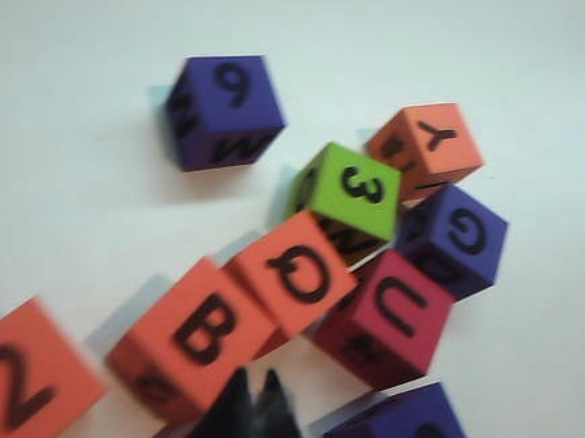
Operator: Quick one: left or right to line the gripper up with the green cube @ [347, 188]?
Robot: Right.
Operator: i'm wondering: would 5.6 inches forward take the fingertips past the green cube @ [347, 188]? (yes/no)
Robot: No.
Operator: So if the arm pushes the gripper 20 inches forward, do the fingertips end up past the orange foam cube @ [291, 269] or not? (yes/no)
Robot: Yes.
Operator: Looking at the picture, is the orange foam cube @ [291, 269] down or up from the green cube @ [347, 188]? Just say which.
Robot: Down.
